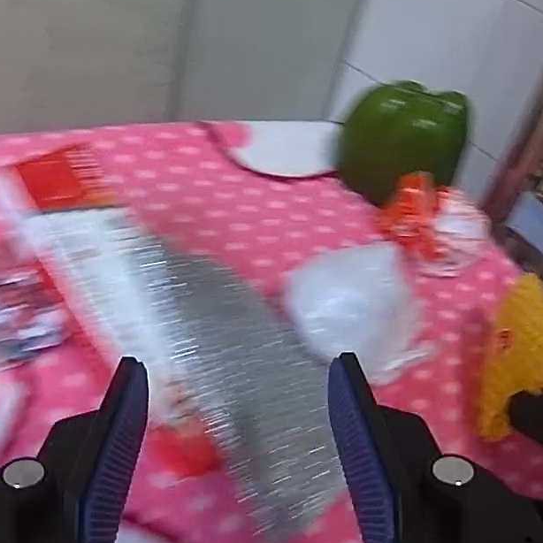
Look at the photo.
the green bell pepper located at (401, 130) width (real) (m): 0.080
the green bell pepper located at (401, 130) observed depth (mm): 320
